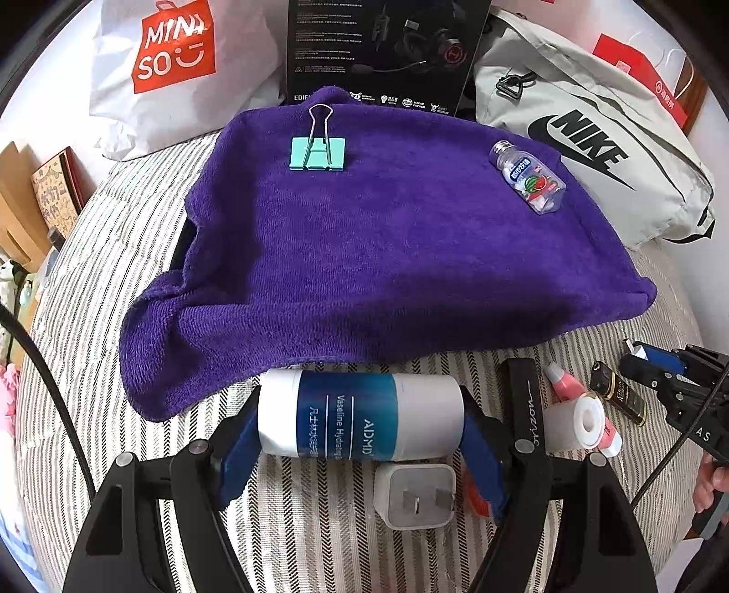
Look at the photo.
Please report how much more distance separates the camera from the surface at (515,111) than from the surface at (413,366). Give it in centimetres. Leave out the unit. 9.3
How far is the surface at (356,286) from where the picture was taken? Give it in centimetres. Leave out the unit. 14.9
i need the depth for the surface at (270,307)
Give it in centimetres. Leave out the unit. 10.2
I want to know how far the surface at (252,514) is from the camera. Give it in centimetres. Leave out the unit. 9.6
